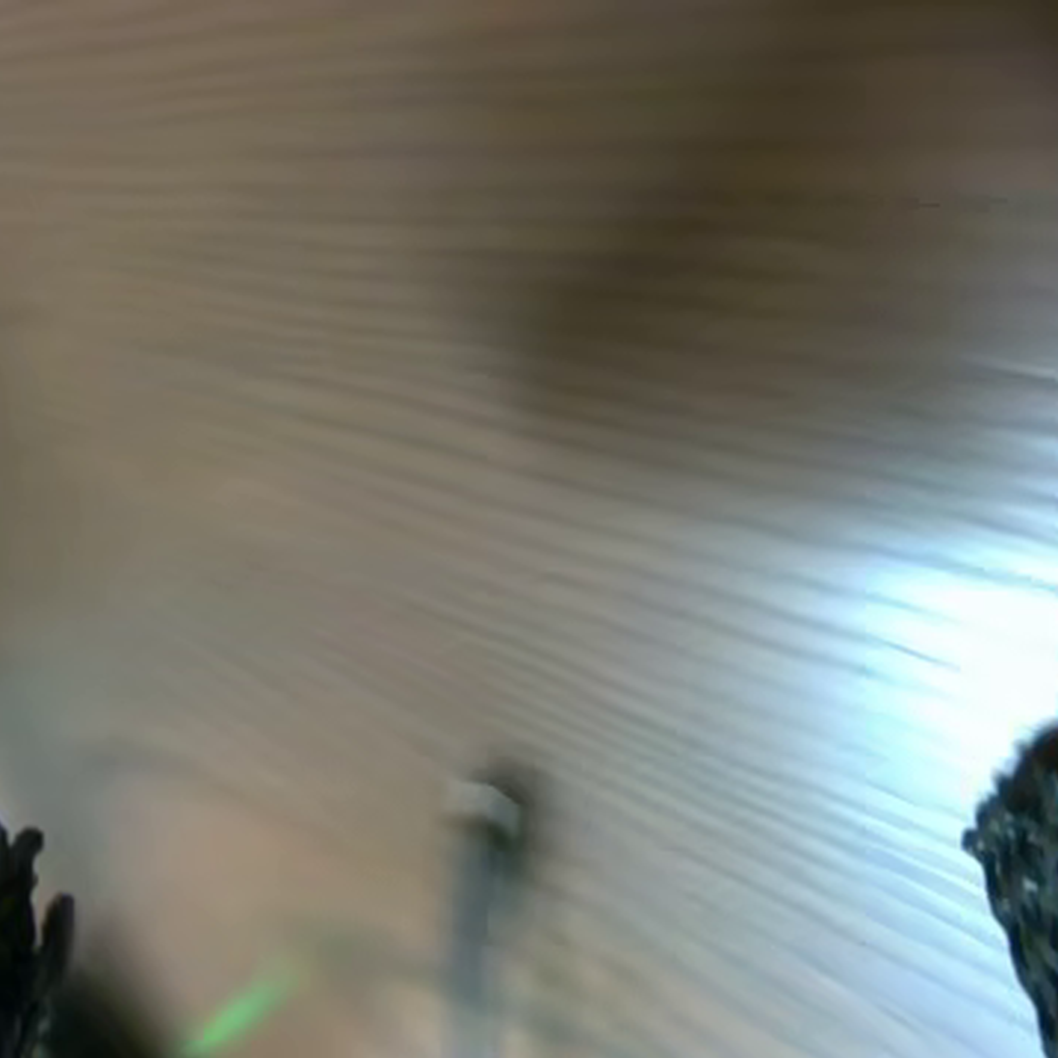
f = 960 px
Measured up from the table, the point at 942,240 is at 0.000 m.
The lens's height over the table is 0.090 m.
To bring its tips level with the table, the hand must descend 0.039 m.
